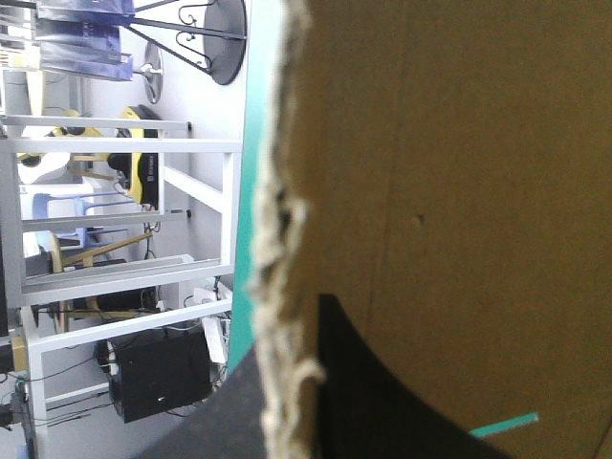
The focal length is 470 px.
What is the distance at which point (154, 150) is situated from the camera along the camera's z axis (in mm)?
1917

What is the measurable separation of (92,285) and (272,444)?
6.740ft

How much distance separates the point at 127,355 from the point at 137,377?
11.5 cm

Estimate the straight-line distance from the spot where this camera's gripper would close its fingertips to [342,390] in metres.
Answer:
0.045

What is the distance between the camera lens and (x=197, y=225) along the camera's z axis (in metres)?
2.994

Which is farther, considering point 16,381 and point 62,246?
point 62,246

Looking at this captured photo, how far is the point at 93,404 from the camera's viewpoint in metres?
2.598

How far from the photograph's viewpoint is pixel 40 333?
203.1cm

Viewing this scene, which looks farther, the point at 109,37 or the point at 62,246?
the point at 62,246

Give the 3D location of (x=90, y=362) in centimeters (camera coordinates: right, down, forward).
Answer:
(-114.8, 85.1, 258.6)

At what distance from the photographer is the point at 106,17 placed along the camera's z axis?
81.17 inches

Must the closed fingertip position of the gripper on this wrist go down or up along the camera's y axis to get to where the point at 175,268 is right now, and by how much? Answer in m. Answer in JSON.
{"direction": "down", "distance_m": 0.259}

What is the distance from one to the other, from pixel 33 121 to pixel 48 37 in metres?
0.594

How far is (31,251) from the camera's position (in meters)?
3.240

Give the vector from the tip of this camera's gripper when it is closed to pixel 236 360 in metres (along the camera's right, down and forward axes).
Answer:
(-0.088, 0.172, 0.507)

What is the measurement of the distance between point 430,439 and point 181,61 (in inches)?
125.13

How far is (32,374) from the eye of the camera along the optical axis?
1822 mm

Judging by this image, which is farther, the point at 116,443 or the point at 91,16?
the point at 116,443

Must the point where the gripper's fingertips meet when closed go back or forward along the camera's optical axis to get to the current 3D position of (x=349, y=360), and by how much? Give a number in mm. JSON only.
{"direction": "back", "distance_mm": 35}

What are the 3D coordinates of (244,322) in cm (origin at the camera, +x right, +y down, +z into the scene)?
(-7.3, 14.7, 59.6)

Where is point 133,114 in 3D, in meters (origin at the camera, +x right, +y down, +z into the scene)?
(-1.235, -0.671, 3.476)

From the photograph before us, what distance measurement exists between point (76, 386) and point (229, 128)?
158.9cm

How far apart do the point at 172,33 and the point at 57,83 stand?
2.343m

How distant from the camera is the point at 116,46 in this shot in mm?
2155

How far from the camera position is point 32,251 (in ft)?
10.641
